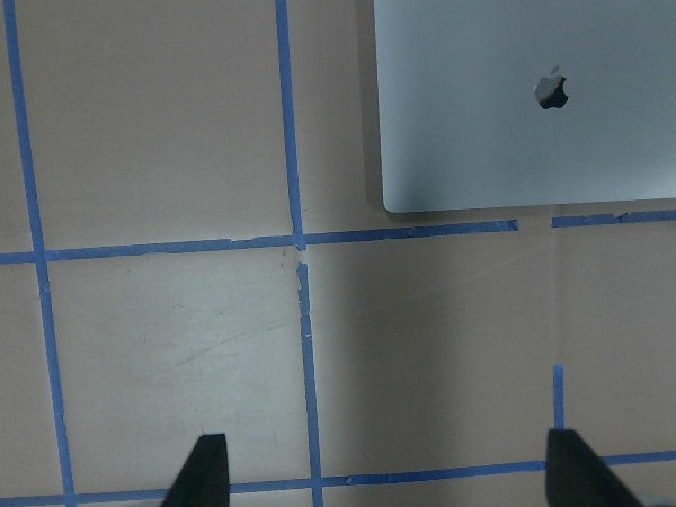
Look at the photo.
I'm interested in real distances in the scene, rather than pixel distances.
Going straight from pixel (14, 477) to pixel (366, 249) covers 41 centimeters.
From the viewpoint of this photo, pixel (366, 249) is 49 centimeters away.
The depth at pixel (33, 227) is 48 centimeters.
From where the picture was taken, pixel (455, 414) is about 51 centimeters away.
